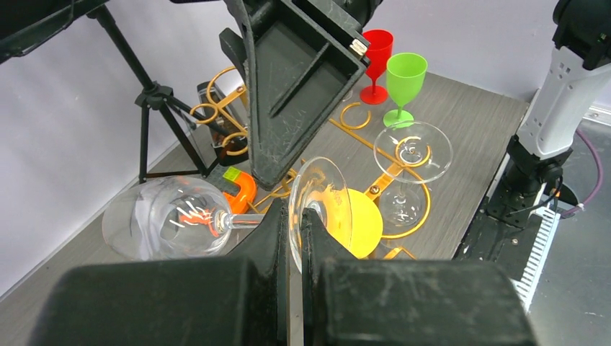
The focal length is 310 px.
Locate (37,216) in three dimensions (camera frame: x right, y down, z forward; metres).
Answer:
(-0.570, 0.091, 0.656)

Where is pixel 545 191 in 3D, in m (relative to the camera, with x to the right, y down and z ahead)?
(0.484, 0.035, 0.622)

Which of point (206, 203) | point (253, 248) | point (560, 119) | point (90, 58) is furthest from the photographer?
point (90, 58)

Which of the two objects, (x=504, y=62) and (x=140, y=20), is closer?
(x=140, y=20)

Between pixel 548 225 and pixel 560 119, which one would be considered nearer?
pixel 560 119

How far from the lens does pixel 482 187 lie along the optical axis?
0.650m

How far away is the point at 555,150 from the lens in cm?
49.9

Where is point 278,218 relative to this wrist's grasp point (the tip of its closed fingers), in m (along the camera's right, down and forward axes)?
(-0.007, -0.001, -0.030)

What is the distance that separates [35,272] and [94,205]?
0.576 ft

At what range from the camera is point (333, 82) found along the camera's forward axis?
0.172 meters

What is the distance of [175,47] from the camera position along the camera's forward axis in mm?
748

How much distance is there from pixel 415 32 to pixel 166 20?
2.121 ft

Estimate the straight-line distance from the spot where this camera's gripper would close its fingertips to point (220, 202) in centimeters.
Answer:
7.6

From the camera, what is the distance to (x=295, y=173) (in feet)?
2.366

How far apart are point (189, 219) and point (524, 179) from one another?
621 millimetres

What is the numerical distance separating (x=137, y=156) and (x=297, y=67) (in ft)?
2.462

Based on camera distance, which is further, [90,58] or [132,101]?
[132,101]

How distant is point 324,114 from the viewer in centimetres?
16.6

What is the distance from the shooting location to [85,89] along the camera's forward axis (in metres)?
0.629

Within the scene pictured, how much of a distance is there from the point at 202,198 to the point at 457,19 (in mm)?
833

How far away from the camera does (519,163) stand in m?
0.557

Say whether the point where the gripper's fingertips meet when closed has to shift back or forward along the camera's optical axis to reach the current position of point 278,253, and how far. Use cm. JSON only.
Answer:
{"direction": "back", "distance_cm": 6.3}

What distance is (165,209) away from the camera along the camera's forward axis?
0.644ft

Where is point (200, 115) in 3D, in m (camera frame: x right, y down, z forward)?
(-0.204, -0.113, 0.605)

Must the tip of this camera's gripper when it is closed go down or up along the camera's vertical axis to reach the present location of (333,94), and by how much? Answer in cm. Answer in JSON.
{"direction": "up", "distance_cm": 6.2}

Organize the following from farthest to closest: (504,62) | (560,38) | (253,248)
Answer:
(504,62) → (560,38) → (253,248)

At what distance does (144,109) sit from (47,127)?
0.736 feet
